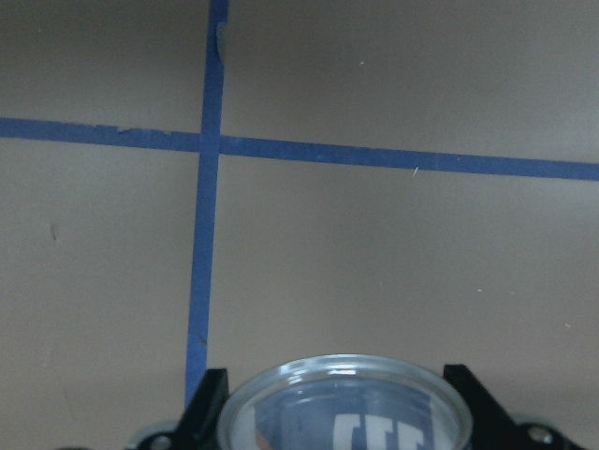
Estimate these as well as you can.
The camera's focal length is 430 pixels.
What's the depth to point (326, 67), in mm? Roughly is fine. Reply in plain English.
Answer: The estimated depth of point (326, 67) from the camera is 231 mm.
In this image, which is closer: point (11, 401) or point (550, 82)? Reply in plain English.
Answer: Of point (11, 401) and point (550, 82), the shallower in depth is point (11, 401).
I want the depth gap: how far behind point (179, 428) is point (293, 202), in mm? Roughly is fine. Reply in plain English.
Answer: Behind point (179, 428), at a greater camera distance, sits point (293, 202), by 114 mm.
